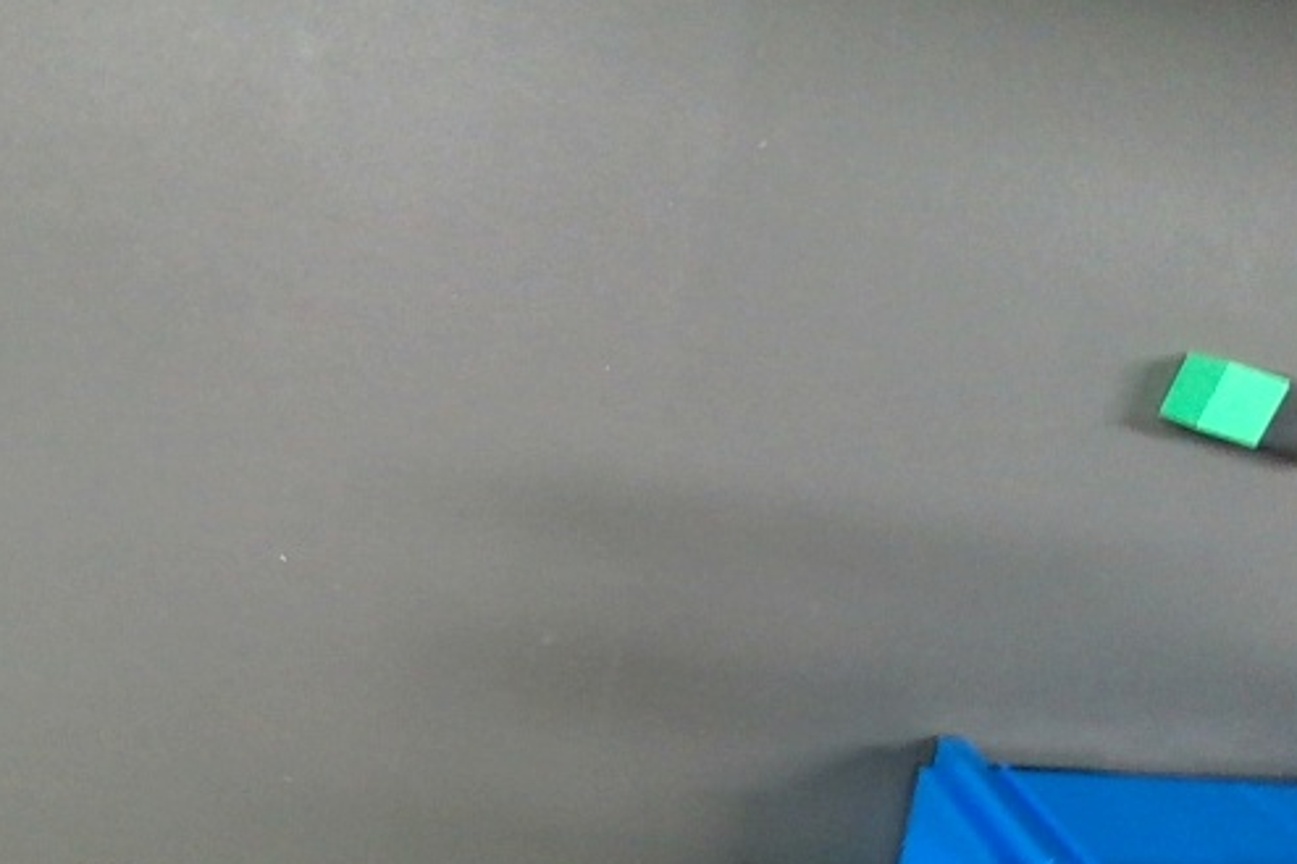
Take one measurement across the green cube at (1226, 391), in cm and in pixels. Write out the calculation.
Real span ≈ 3.6 cm
Edges: (1212, 433), (1236, 364)
Apparent span = √((1236 - 1212)² + (433 - 364)²) = 73 px
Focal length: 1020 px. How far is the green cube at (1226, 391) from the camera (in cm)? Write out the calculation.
Depth = focal length × real span / apparent span = 1020 × 3.6 / 73 = 50.3 cm
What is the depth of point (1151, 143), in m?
0.51
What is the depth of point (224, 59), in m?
0.51
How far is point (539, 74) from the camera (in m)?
0.51
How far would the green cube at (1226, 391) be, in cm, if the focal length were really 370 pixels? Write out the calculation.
Depth = focal length × real span / apparent span = 370 × 3.6 / 73 = 18.2 cm
